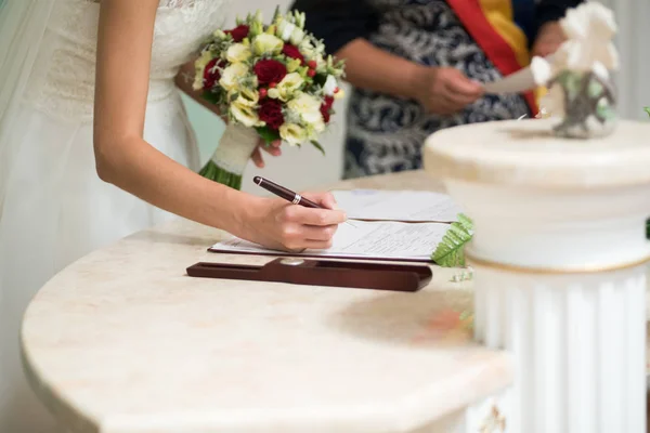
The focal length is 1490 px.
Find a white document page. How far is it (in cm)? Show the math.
Position in the image: (362, 243)
Edge pixels: (210, 249), (442, 236)
Apparent size = sqrt((442 - 210)^2 + (249 - 236)^2) = 232 px
True size ≈ 29.7 cm
Depth = focal length * true size / apparent size = 1490 * 29.7 / 232 = 190.7 cm
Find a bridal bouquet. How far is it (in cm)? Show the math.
Position in the image: (267, 88)
Edge pixels: (219, 181), (303, 14)
Apparent size = sqrt((303 - 219)^2 + (181 - 14)^2) = 187 px
True size ≈ 27.4 cm
Depth = focal length * true size / apparent size = 1490 * 27.4 / 187 = 218.3 cm
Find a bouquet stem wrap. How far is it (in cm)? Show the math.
Position in the image: (231, 156)
Edge pixels: (217, 181), (247, 127)
Apparent size = sqrt((247 - 217)^2 + (181 - 127)^2) = 62 px
True size ≈ 9.4 cm
Depth = focal length * true size / apparent size = 1490 * 9.4 / 62 = 225.9 cm
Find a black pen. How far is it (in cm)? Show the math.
Position in the image: (287, 194)
Edge pixels: (252, 178), (355, 226)
Apparent size = sqrt((355 - 252)^2 + (226 - 178)^2) = 114 px
True size ≈ 14.4 cm
Depth = focal length * true size / apparent size = 1490 * 14.4 / 114 = 188.2 cm
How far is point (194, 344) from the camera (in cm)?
155.3
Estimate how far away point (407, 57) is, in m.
2.746
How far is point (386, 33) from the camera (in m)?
2.752
